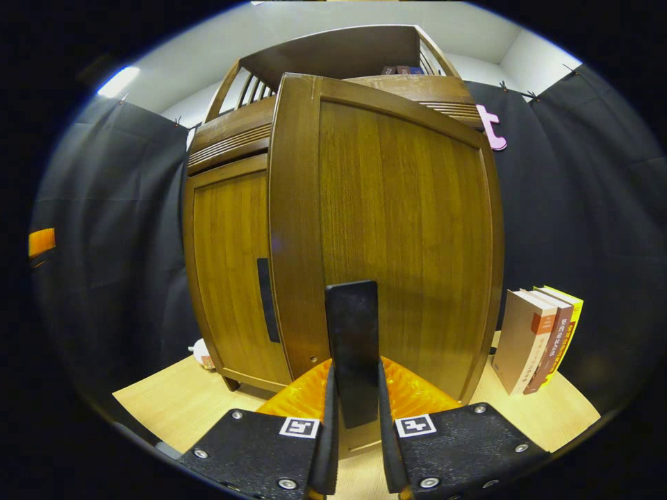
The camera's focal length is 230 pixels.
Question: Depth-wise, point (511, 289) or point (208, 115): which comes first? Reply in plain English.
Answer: Point (208, 115) sits closer.

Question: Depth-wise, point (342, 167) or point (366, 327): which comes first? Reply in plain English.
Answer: Point (366, 327) sits closer.

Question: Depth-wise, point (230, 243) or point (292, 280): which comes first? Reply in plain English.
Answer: Point (292, 280) sits closer.

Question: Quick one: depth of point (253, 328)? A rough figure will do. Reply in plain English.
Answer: Somewhere near 35 cm.

